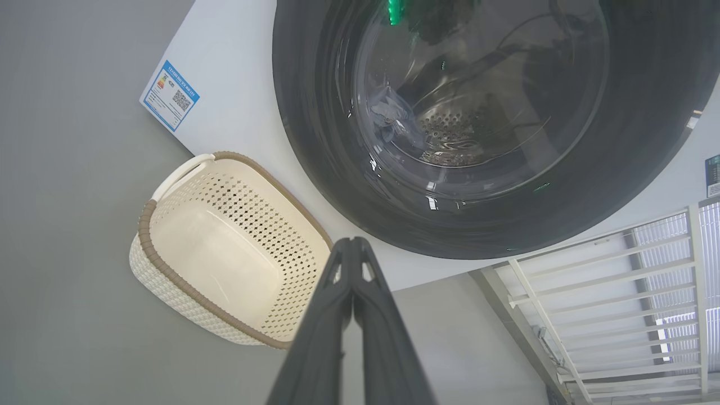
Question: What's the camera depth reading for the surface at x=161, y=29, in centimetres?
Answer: 56.1 cm.

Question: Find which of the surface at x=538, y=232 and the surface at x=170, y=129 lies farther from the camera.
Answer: The surface at x=170, y=129.

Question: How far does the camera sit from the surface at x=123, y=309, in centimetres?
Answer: 35.4 cm.

